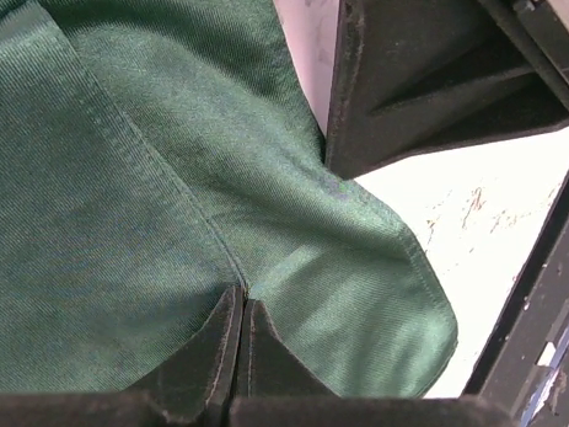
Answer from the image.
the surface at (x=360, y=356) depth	8.4 inches
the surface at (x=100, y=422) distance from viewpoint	1.2 inches
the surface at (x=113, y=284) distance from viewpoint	5.6 inches
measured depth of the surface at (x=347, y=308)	8.0 inches
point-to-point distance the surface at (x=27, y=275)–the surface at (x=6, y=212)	0.7 inches
